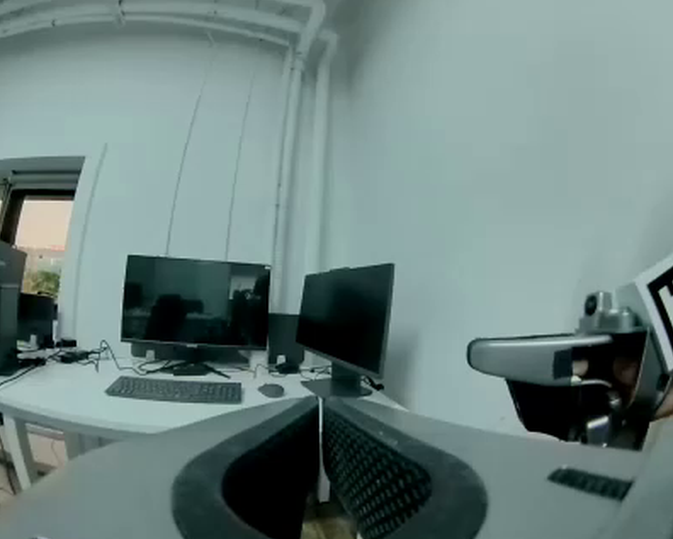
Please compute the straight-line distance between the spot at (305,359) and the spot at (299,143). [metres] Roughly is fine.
1.25 metres
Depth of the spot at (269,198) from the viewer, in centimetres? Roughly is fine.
137 centimetres
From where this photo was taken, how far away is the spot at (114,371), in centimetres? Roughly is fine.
74 centimetres
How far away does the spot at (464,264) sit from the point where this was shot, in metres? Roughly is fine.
0.79 metres
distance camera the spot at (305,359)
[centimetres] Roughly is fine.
123 centimetres
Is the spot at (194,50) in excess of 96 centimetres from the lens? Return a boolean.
True
